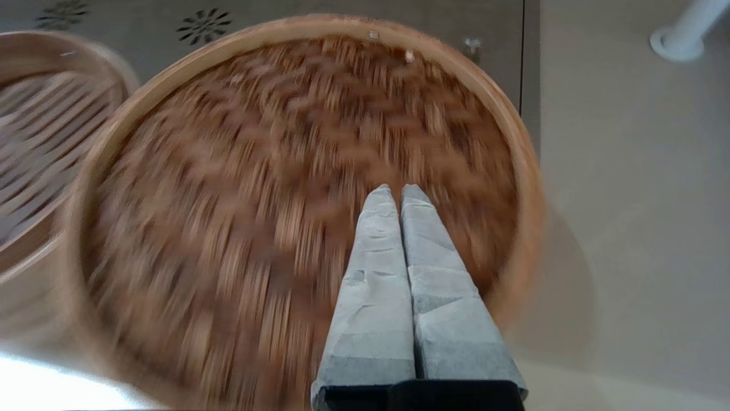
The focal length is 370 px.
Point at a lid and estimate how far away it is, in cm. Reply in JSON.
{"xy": [273, 199], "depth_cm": 20.0}
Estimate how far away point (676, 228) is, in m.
0.35
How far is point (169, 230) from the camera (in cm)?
20.1
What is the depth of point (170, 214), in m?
0.21
